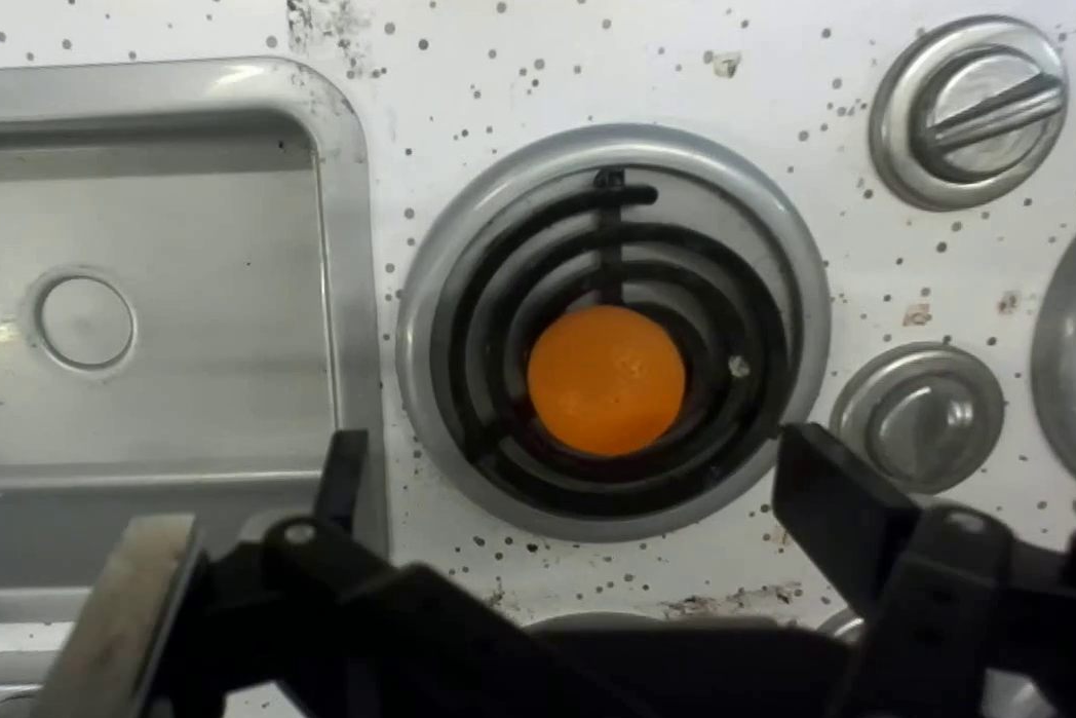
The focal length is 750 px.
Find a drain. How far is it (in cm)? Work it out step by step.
Position in the image: (85, 319)
Opposite edges: (37, 322), (132, 322)
Size in pixels = 132 - 37 = 95 px
Actual size: about 4.0 cm
Depth = focal length * actual size / size in pixels = 750 * 4.0 / 95 = 31.6 cm
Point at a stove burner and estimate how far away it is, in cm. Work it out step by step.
Position in the image: (619, 260)
Opposite edges: (466, 460), (747, 261)
Size in pixels = sqrt((747 - 466)^2 + (460 - 261)^2) = 344 px
Actual size: about 9.9 cm
Depth = focal length * actual size / size in pixels = 750 * 9.9 / 344 = 21.6 cm
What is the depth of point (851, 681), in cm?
7.4
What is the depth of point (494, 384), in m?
0.23
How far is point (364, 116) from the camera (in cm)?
22.0
